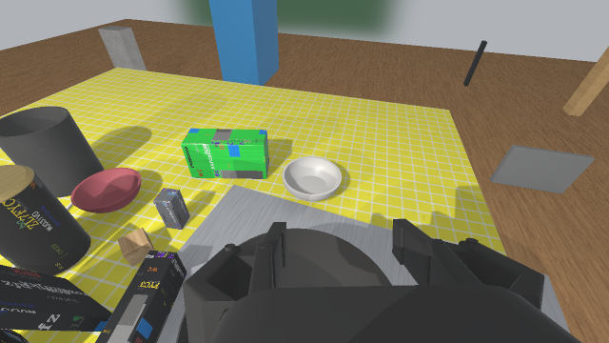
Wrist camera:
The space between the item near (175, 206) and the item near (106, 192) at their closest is 2.3 inches.
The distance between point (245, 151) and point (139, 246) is 7.3 inches.
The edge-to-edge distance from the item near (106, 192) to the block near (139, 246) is 2.4 inches.
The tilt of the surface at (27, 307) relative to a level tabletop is 71 deg.
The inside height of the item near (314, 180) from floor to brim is 1.0 inches.
